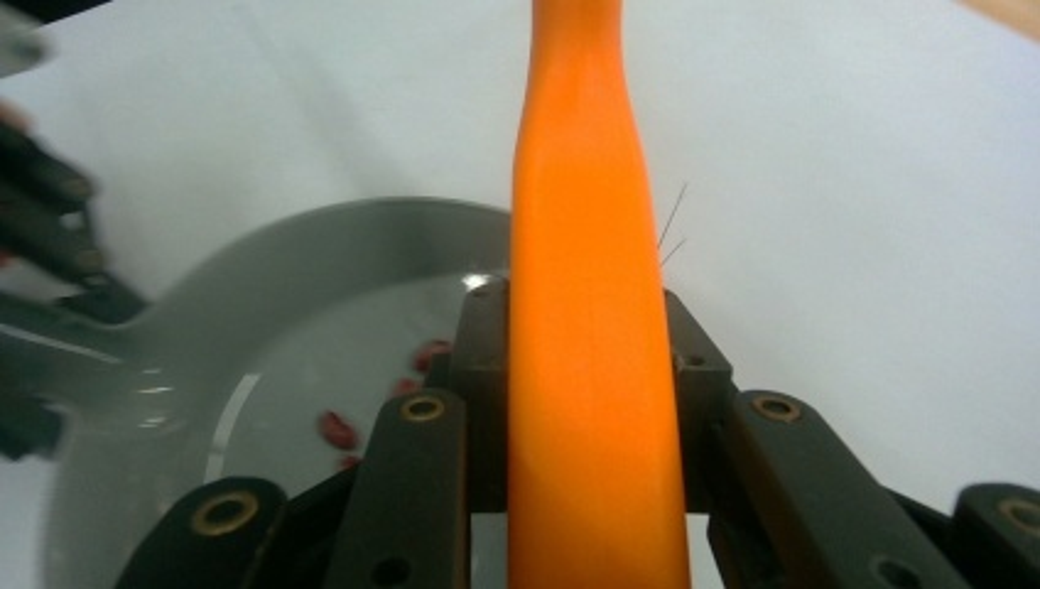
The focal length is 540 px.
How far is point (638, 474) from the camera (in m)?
0.068
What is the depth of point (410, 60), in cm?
27.0
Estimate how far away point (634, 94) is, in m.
0.250
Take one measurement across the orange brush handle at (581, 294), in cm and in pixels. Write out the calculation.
Real size ≈ 2.2 cm
Opposite edges: (511, 298), (661, 291)
Size in the image = √((661 - 511)² + (298 - 291)²) = 150 px
